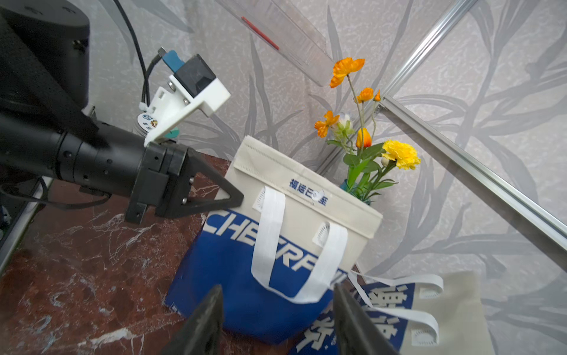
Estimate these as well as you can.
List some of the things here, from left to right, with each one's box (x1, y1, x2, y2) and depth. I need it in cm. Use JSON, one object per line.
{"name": "orange and yellow flower", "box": [314, 110, 340, 138], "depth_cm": 56.3}
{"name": "orange and yellow flower", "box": [330, 57, 365, 88], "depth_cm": 37.7}
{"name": "orange and yellow flower", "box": [356, 88, 374, 103], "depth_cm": 46.0}
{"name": "orange and yellow flower", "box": [356, 128, 372, 149], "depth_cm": 43.7}

